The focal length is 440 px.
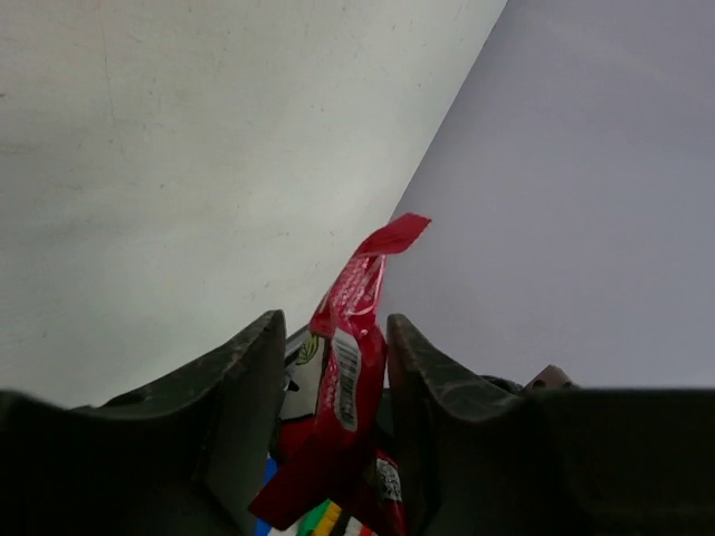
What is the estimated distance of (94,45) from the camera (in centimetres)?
12.2

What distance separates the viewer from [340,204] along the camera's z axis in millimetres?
407

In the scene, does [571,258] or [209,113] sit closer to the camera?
[209,113]

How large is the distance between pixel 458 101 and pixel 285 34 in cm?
49.2

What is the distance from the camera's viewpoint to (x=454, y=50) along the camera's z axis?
45.3 cm

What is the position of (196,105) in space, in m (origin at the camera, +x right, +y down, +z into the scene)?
(-0.060, -0.065, 0.171)

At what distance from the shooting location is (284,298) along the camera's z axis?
1.361ft

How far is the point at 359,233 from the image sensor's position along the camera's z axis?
1.765ft

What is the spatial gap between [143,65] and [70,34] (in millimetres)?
26

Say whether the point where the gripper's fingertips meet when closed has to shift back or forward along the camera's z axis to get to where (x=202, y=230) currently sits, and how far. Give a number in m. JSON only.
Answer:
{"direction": "forward", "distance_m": 0.077}

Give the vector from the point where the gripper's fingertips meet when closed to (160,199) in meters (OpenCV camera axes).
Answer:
(-0.074, -0.047, 0.034)

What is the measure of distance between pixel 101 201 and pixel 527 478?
16.2cm

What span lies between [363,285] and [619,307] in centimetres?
63.4

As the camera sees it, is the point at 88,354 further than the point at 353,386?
Yes

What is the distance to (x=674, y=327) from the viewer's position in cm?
60.3

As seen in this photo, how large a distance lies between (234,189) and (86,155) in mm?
93

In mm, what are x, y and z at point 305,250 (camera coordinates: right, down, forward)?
(-39, -19, 391)

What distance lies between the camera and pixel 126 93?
14.0 centimetres

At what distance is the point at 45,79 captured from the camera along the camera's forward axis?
116mm

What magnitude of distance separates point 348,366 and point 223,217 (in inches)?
6.02

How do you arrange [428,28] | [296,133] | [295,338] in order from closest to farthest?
[296,133] < [428,28] < [295,338]

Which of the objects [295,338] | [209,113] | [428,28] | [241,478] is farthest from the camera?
[295,338]

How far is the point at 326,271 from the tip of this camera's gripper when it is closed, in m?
0.353

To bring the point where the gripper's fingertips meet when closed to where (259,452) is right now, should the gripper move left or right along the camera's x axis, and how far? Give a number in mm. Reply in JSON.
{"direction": "left", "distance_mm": 19}

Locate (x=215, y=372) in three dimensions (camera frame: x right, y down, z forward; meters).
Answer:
(-0.028, 0.021, 0.092)

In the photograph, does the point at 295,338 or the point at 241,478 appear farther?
the point at 295,338

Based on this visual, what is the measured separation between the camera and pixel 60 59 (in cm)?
11.6
